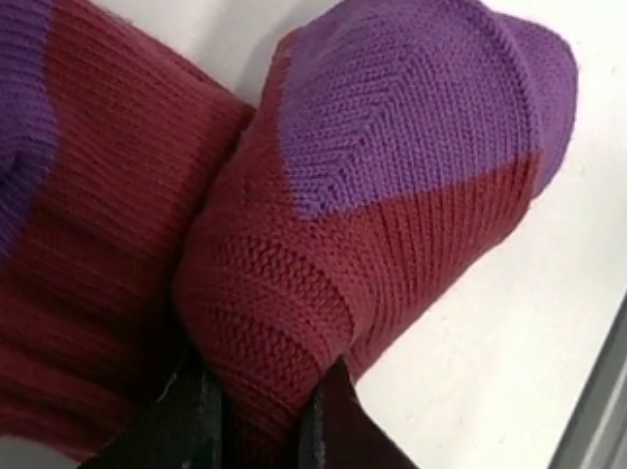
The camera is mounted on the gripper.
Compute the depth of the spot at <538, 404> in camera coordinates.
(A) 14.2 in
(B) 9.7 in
B
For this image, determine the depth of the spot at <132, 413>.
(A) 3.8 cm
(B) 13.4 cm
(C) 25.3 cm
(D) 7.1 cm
B
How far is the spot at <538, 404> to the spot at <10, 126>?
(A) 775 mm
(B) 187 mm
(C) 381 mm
B
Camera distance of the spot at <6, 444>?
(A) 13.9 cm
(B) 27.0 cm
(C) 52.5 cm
A
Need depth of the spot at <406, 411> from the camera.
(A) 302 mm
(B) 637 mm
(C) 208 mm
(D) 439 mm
C
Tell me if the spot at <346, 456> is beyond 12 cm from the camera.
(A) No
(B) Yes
A
